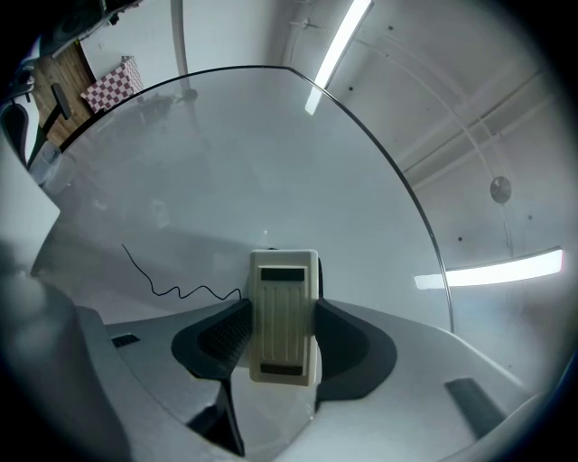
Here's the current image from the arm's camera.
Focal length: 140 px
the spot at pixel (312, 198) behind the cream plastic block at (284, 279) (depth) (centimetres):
6.0
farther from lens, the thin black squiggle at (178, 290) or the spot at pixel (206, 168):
spot at pixel (206, 168)
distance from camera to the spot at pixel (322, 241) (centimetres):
14.3
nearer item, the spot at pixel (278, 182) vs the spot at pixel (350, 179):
spot at pixel (278, 182)
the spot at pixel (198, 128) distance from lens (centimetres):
14.3
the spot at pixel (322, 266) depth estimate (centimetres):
13.6
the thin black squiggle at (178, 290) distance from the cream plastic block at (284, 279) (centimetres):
10.0
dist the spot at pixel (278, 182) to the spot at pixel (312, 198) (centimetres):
4.2
